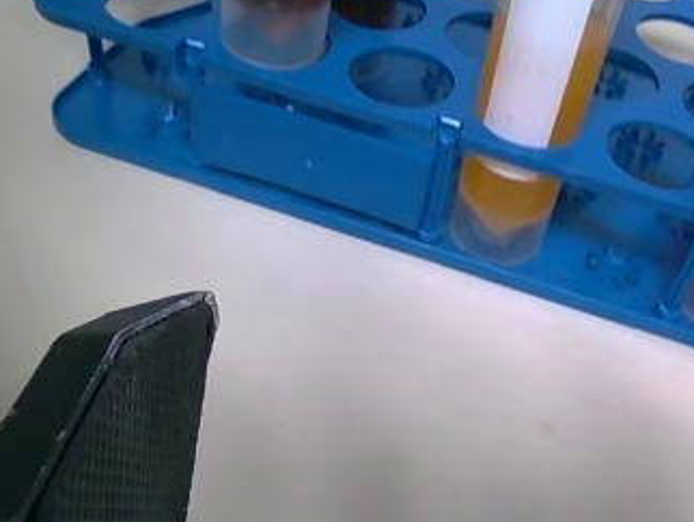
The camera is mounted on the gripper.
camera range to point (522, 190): 224 millimetres
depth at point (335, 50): 238 millimetres
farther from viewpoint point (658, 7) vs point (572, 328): point (658, 7)
